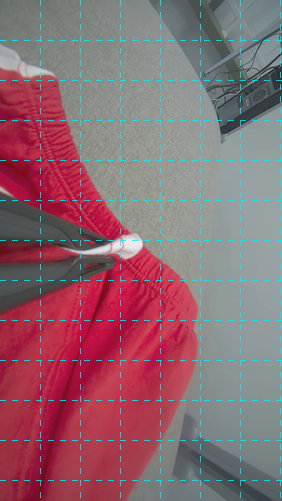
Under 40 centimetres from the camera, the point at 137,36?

yes

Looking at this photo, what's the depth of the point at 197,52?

112.5 centimetres

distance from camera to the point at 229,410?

36.9 centimetres

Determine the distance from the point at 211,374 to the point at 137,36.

61.6 centimetres

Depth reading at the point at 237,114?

104.2 centimetres

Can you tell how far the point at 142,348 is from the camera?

11.7 centimetres

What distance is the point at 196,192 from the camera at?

27.3 centimetres

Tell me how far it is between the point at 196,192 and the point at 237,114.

114.5 centimetres

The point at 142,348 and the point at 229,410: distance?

41.0 centimetres

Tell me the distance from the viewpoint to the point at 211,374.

42.2 centimetres

